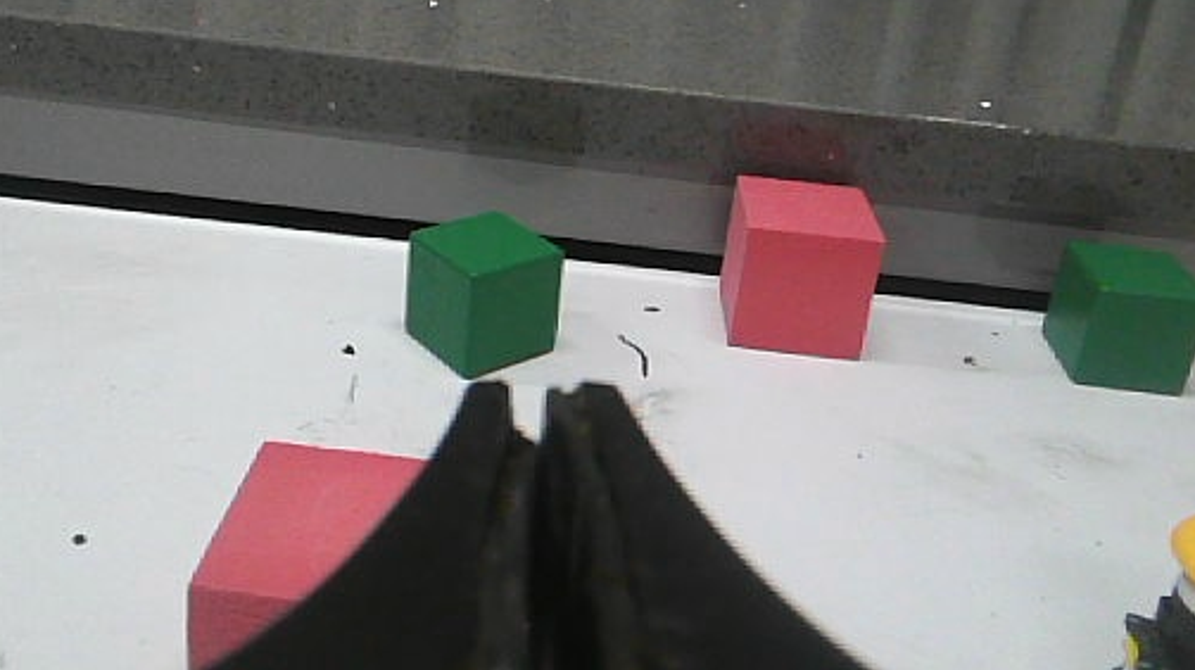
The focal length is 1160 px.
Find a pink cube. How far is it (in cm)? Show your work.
Pixel: (804, 241)
Edges: (792, 350), (812, 185)
Apparent span = √((812 − 792)² + (350 − 185)²) = 166 px
Real span ≈ 7.8 cm
Distance from the camera = focal length × real span ÷ apparent span = 1160 × 7.8 ÷ 166 = 54.5 cm
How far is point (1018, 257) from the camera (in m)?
0.578
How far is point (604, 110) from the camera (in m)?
0.562
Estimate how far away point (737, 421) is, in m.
0.471
